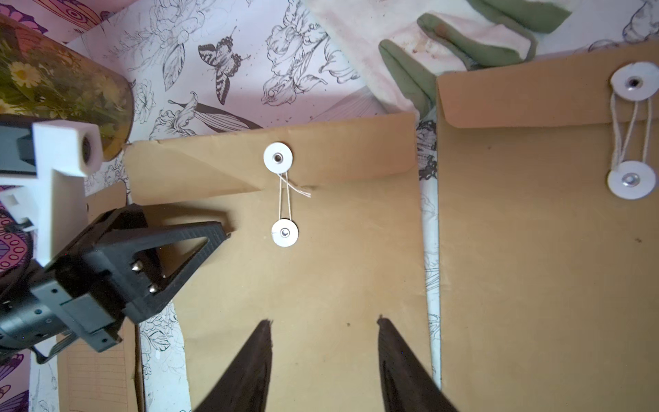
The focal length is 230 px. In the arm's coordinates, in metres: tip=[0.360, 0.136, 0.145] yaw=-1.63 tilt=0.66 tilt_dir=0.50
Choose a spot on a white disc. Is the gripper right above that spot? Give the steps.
White disc: pixel (285, 229)
Going straight down, the gripper lands at: (378, 273)
Gap right in the picture ~ -0.076 m
Gap up in the picture ~ 0.037 m
Picture right, in the arm's axes = (cos(yaw), sin(yaw)) = (cos(-1.63), sin(-1.63)) = (-0.059, -0.998)
Picture up, in the arm's axes = (-sin(yaw), cos(yaw)) = (0.998, -0.059)
Move = gap right * picture right + gap up * picture up = -0.076 * (-0.059, -0.998) + 0.037 * (0.998, -0.059) = (0.041, 0.074) m
New position = tip + move = (0.360, 0.136) + (0.041, 0.074) = (0.401, 0.210) m
Length of the move = sqrt(0.041**2 + 0.074**2) = 0.085 m
Lined up (within 0.02 m)? 0.085 >= 0.02, so no
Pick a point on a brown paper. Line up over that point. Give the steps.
Brown paper: pixel (550, 258)
Going straight down, the gripper lands at: (378, 273)
Gap right in the picture ~ 0.126 m
Gap up in the picture ~ 0.018 m
Picture right, in the arm's axes = (cos(yaw), sin(yaw)) = (cos(-1.63), sin(-1.63)) = (-0.059, -0.998)
Picture up, in the arm's axes = (-sin(yaw), cos(yaw)) = (0.998, -0.059)
Move = gap right * picture right + gap up * picture up = 0.126 * (-0.059, -0.998) + 0.018 * (0.998, -0.059) = (0.011, -0.127) m
New position = tip + move = (0.360, 0.136) + (0.011, -0.127) = (0.371, 0.009) m
Length of the move = sqrt(0.011**2 + (-0.127)**2) = 0.127 m
Lined up before the move (within 0.02 m)? 0.127 >= 0.02, so no
